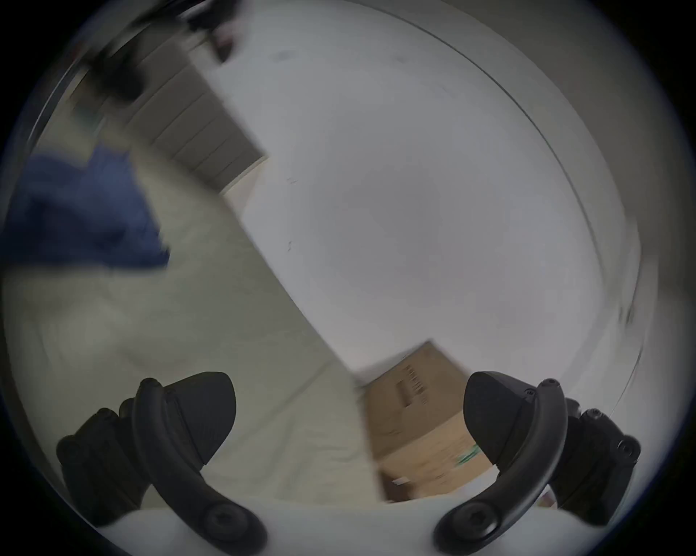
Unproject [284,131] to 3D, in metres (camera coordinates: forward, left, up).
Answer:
(1.110, 0.425, 0.984)

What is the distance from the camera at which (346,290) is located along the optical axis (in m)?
1.133

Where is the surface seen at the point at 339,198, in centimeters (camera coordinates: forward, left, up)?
(112.0, 5.0, 45.5)

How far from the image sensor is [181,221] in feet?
1.734

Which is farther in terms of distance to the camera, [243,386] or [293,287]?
[293,287]

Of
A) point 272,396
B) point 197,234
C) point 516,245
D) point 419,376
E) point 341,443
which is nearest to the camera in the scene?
point 272,396

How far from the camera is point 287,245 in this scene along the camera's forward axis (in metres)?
1.129

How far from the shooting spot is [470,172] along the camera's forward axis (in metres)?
1.101

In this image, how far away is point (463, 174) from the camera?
1.103 meters

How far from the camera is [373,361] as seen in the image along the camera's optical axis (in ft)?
3.750

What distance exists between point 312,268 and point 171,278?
0.787 meters

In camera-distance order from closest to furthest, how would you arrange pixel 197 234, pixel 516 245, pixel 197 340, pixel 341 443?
pixel 197 340 < pixel 341 443 < pixel 197 234 < pixel 516 245

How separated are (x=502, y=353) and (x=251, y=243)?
1788mm

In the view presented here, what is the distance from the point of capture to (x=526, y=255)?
109.3 cm

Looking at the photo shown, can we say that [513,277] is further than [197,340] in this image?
Yes

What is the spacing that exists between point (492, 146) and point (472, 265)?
3.211 ft

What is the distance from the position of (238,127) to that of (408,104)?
1.162m

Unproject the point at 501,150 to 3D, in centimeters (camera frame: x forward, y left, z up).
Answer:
(109.4, -118.8, 99.6)

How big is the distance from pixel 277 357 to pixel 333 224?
778 millimetres

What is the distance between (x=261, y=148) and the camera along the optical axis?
3.654 feet

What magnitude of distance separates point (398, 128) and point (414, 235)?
750 mm

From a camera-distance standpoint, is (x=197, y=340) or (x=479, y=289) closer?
(x=197, y=340)

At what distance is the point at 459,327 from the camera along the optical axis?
1124 mm
